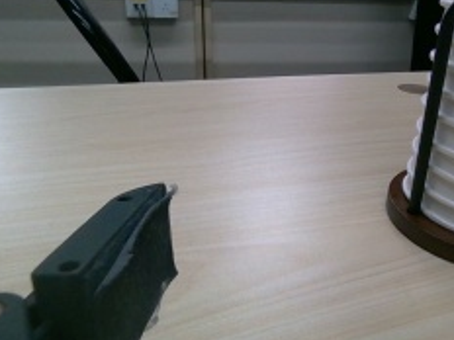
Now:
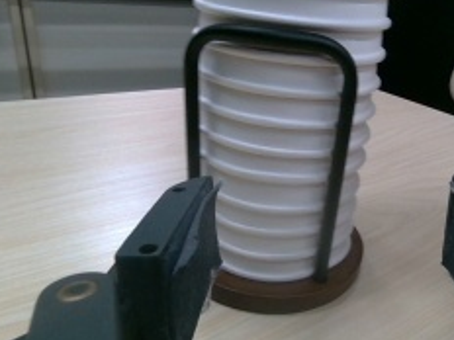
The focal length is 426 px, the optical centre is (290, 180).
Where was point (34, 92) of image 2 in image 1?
[206, 82]
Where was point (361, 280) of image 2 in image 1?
out of view
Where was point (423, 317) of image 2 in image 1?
out of view
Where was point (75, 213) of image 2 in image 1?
[292, 170]
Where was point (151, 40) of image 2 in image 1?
[309, 35]
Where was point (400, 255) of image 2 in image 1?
out of view
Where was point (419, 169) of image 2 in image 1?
out of view
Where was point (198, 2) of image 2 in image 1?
out of view
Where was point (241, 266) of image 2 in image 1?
out of view
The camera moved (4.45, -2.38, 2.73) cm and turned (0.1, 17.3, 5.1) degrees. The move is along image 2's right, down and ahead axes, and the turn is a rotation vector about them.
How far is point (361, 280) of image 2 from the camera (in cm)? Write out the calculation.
Match in image 1: out of view, so can't triangulate
Depth: about 23.5 cm
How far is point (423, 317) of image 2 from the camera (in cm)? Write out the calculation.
Match in image 1: out of view, so can't triangulate
Depth: about 21.4 cm
